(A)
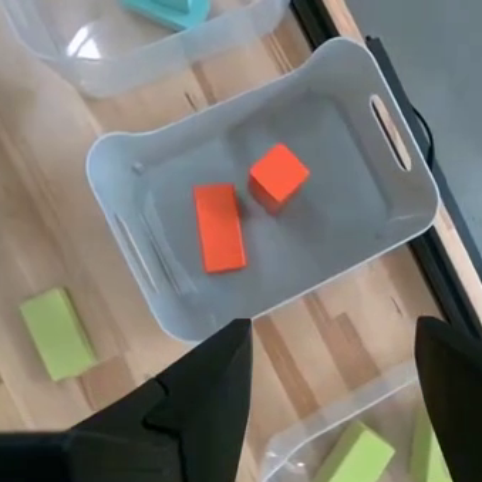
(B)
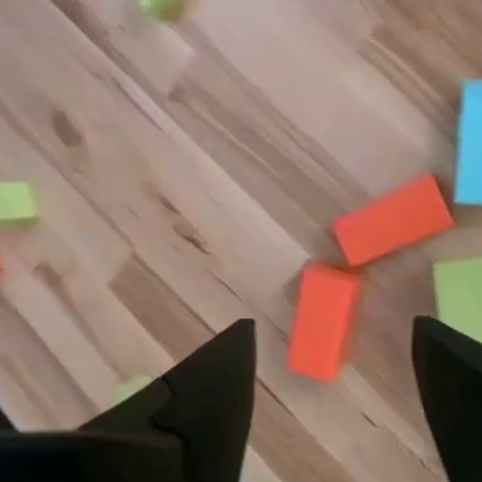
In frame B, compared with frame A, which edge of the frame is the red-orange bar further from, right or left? Left.
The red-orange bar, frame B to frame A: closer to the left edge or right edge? Left edge.
